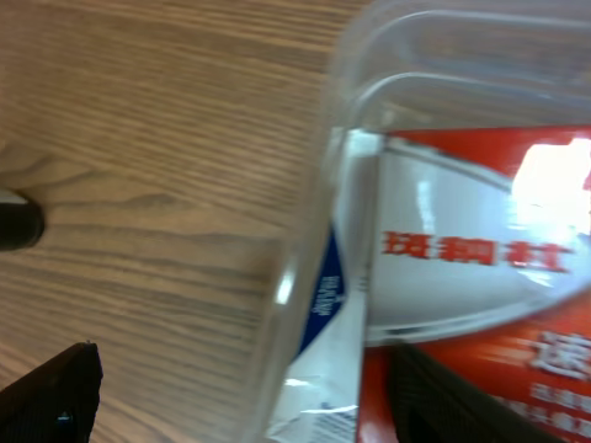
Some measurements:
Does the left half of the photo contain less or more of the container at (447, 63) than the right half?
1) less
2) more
1)
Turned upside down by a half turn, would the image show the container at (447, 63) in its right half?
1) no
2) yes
1)
